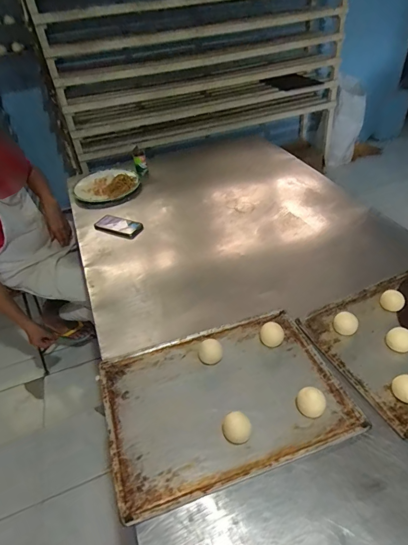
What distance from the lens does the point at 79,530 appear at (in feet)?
4.26

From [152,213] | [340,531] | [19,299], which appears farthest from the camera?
[19,299]

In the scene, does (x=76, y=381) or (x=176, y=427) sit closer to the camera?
(x=176, y=427)

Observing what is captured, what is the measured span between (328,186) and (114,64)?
1858mm

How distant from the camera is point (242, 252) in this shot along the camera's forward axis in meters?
1.11

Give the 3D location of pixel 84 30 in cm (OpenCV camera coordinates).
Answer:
(-73.4, -148.7, 222.2)

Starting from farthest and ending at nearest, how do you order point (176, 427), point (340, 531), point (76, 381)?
point (76, 381) > point (176, 427) > point (340, 531)

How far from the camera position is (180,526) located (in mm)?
552

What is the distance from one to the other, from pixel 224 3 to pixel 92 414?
2622 mm

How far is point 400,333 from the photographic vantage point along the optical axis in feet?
2.59

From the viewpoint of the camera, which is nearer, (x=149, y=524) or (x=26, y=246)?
(x=149, y=524)

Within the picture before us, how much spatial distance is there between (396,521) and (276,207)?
3.221 feet

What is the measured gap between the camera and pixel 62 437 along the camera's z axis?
1.56m

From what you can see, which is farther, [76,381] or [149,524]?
[76,381]

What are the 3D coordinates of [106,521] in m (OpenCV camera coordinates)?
(-0.354, 0.901, 1.310)

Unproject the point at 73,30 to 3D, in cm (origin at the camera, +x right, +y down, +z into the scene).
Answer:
(-79.8, -148.3, 221.2)

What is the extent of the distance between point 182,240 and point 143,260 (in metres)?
0.16

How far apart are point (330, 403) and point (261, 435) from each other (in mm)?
148

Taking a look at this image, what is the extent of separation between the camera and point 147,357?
2.647 ft

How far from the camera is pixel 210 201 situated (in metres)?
1.40

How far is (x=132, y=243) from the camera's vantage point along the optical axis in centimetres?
121.0

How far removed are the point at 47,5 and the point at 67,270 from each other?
5.535ft

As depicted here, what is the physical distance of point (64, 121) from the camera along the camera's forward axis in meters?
2.51
